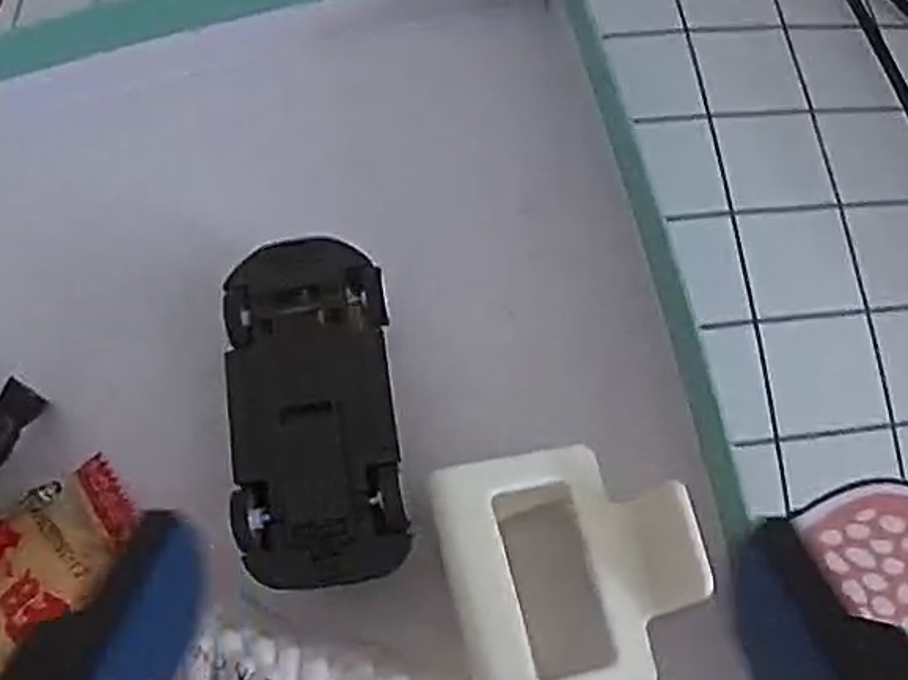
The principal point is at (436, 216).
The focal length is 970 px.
**Question:** In the camera's frame, with x forward, y left, z up, what is the (x, y, z) position of the black toy car in cm?
**Answer:** (19.8, 3.1, -0.8)

